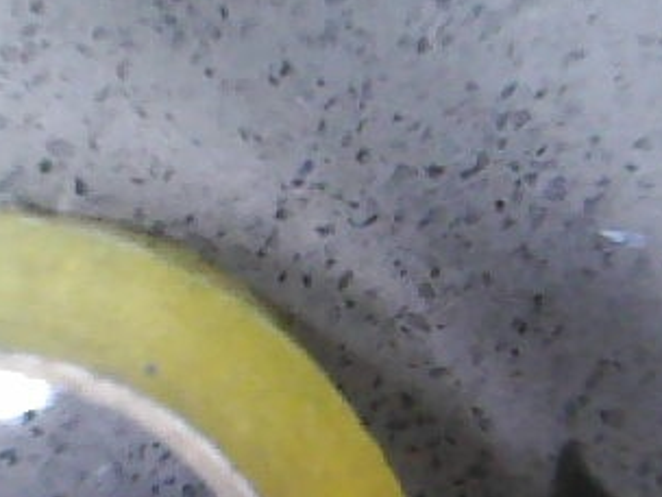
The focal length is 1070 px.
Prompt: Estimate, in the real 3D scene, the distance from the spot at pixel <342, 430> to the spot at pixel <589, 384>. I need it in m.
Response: About 0.065 m apart.

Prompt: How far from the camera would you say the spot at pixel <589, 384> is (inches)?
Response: 6.8 in.

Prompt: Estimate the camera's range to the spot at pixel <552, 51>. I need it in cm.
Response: Close to 17.0 cm.

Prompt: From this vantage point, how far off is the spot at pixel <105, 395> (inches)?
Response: 4.6 in.

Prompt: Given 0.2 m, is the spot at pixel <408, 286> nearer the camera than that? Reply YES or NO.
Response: YES

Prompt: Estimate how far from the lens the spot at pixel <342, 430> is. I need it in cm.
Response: The spot at pixel <342, 430> sits about 12.0 cm away.

